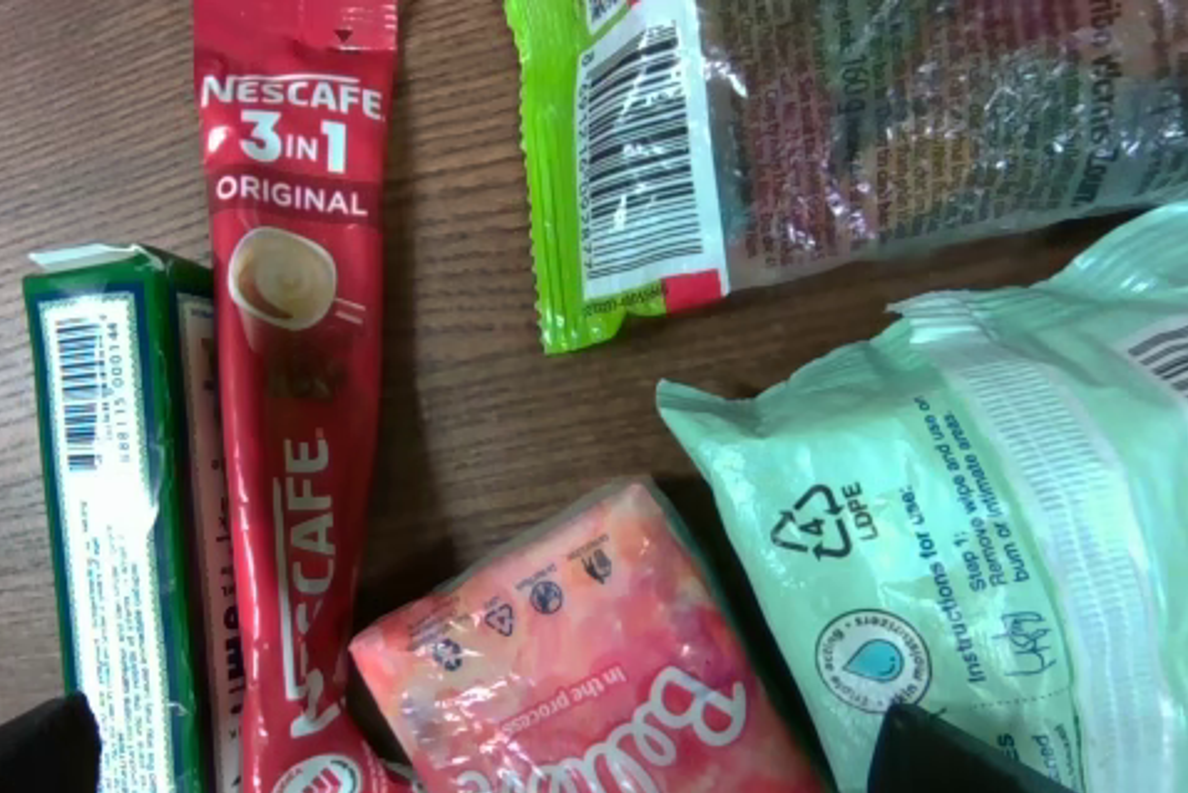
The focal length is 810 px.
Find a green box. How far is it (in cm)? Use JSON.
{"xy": [120, 299], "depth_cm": 12.0}
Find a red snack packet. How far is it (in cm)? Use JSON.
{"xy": [289, 58], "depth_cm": 13.6}
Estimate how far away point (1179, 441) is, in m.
0.093
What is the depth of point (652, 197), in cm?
11.4
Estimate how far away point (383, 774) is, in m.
0.136
